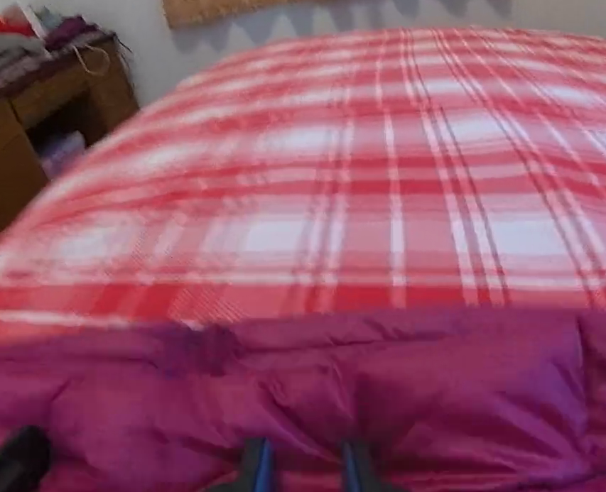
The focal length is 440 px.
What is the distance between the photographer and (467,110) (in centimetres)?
43.1

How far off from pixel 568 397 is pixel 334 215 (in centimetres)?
21.5

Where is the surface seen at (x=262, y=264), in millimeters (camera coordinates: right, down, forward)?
(-25, 11, 270)

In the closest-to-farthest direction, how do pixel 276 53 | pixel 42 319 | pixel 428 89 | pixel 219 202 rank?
1. pixel 42 319
2. pixel 219 202
3. pixel 428 89
4. pixel 276 53

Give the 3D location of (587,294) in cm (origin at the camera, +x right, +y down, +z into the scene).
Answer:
(15.1, 1.8, 19.6)

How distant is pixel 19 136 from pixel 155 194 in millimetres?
1400

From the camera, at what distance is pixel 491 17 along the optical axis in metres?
1.64

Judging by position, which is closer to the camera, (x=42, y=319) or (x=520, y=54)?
(x=42, y=319)

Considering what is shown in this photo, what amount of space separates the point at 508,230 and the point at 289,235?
0.464 ft

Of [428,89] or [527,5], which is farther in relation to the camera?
[527,5]

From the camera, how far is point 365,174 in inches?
13.49

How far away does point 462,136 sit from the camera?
37.5cm

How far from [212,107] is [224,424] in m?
0.59

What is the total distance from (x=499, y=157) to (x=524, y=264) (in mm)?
140

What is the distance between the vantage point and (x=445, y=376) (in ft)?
0.36

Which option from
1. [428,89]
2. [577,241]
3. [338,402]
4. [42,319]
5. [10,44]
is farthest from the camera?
[10,44]

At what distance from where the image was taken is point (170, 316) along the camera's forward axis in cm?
24.5

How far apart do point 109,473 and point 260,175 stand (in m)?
0.30

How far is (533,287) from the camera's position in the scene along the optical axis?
20.9 cm

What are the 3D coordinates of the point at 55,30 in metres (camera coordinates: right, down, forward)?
(-1.171, -1.136, 1.703)

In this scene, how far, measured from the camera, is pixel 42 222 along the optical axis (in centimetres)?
42.6

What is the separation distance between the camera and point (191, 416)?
11.7 centimetres

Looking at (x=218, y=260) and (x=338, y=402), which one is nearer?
(x=338, y=402)
